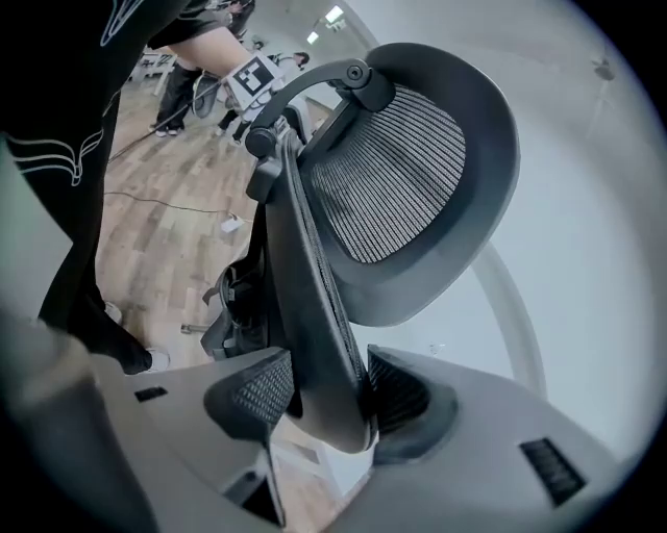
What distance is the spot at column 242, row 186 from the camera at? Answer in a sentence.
Its depth is about 1.551 metres.

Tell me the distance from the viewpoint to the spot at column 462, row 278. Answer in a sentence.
I'd estimate 0.804 metres.

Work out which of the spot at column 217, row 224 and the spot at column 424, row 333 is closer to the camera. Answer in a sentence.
The spot at column 424, row 333 is nearer the lens.

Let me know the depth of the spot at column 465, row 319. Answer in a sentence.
The spot at column 465, row 319 sits about 0.751 metres away.

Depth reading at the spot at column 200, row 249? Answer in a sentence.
I'd estimate 0.935 metres.

